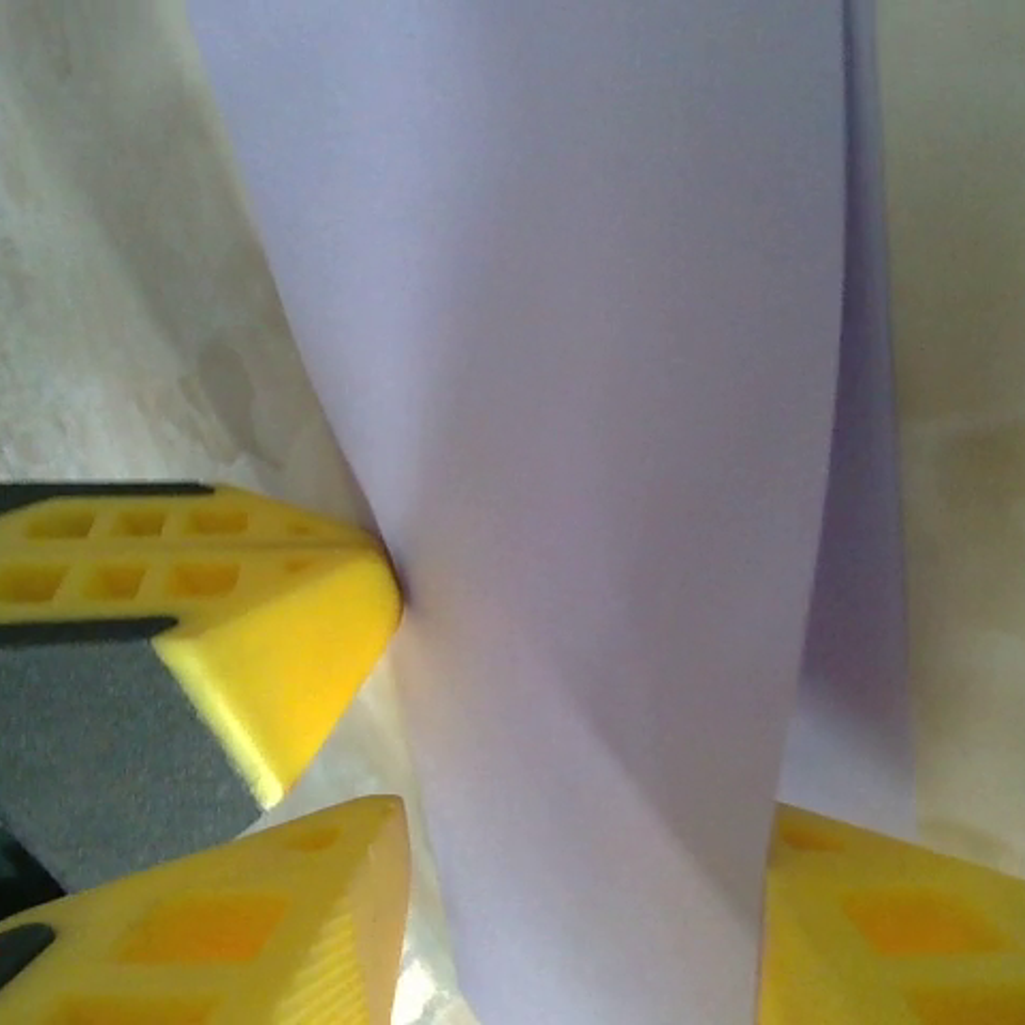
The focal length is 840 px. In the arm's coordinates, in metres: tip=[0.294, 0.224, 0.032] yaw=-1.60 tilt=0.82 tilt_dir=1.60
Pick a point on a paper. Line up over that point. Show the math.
Paper: at (549, 223)
Where the gripper would land: (677, 752)
Gap right in the image ≈ -0.023 m
Gap up in the image ≈ 0.061 m
Image right, in the arm's axes = (cos(yaw), sin(yaw)) = (cos(-1.60), sin(-1.60)) = (-0.029, -1.000)
Image up, in the arm's axes = (-sin(yaw), cos(yaw)) = (1.000, -0.029)
Move = gap right × image right + gap up × image up = -0.023 × (-0.029, -1.000) + 0.061 × (1.000, -0.029) = (0.062, 0.021) m
Target = tip + move = (0.294, 0.224) + (0.062, 0.021) = (0.356, 0.245) m
Distance to move = √(0.062² + 0.021²) = 0.065 m
Lined up before the move (within 0.02 m)? 0.065 ≥ 0.02, so no
